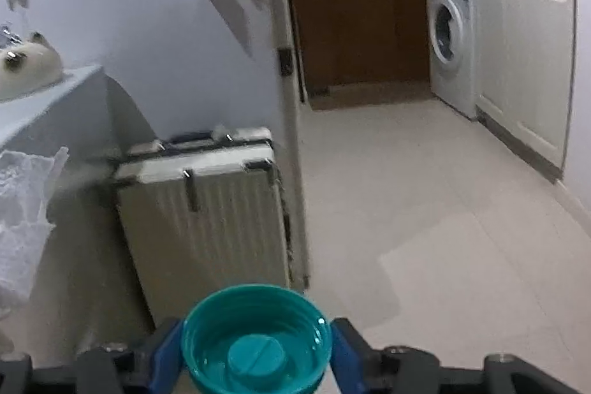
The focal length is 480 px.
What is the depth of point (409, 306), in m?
1.29
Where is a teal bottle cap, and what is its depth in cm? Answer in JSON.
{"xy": [257, 359], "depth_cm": 13.4}
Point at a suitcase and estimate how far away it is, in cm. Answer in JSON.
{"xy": [206, 216], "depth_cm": 99.7}
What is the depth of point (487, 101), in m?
2.22
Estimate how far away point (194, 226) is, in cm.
100.6
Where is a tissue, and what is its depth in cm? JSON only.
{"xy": [2, 235], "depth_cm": 22.4}
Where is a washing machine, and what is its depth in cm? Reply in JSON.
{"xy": [452, 41], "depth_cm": 237.3}
